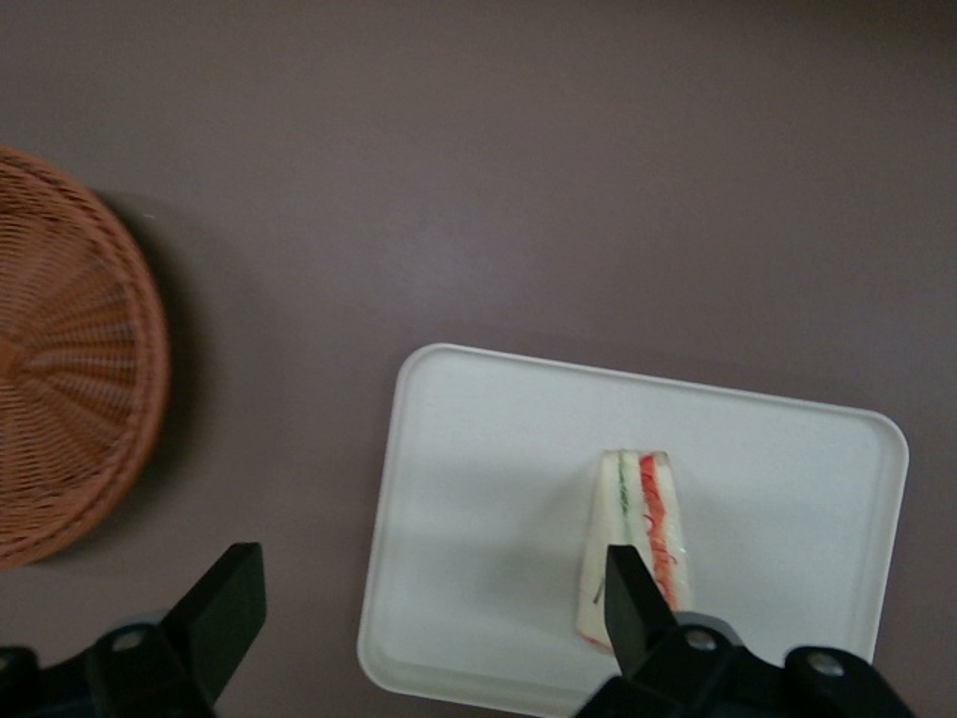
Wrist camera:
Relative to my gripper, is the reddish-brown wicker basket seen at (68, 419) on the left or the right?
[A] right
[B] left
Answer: [B]
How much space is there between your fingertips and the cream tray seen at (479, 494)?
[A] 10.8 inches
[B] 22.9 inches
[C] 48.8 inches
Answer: [A]
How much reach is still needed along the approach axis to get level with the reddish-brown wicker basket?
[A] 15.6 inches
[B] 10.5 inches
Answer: [B]
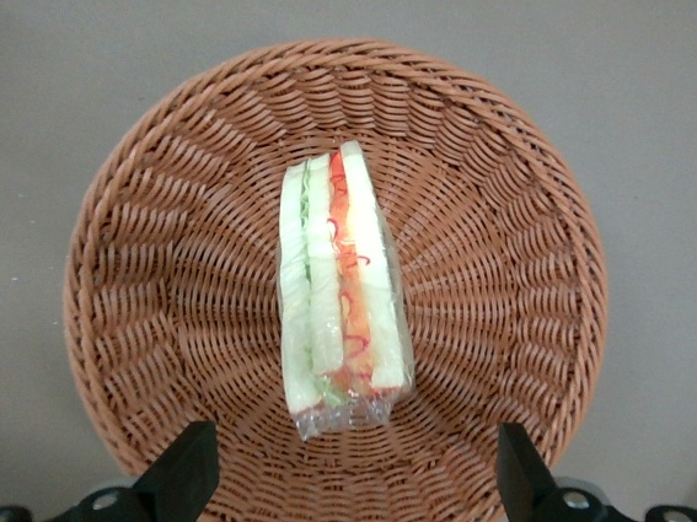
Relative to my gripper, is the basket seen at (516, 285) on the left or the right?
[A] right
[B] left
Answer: [A]
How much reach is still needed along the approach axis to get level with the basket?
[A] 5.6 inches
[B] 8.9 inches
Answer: [A]
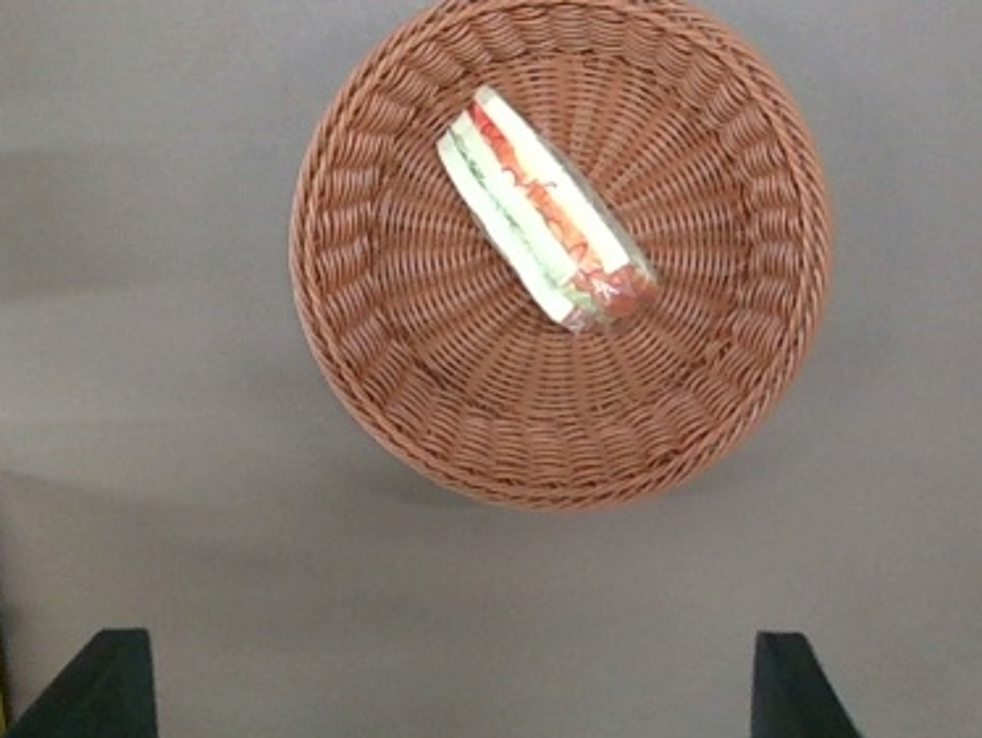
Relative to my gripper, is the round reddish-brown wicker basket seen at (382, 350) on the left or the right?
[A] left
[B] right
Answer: [A]
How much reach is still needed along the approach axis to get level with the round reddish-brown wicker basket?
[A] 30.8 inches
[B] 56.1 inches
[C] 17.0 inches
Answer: [C]
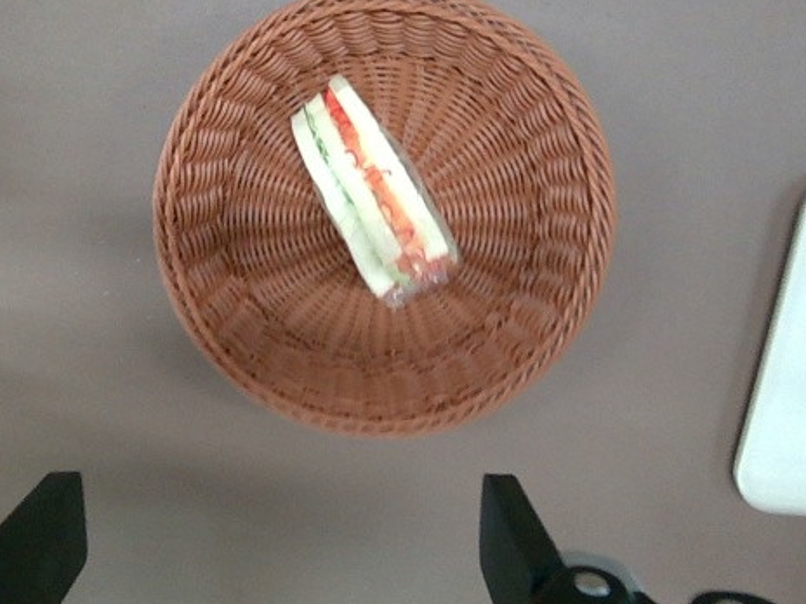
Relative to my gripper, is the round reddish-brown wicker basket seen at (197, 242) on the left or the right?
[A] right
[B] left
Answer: [B]
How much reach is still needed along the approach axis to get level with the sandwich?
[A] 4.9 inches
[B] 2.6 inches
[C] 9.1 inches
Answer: [C]
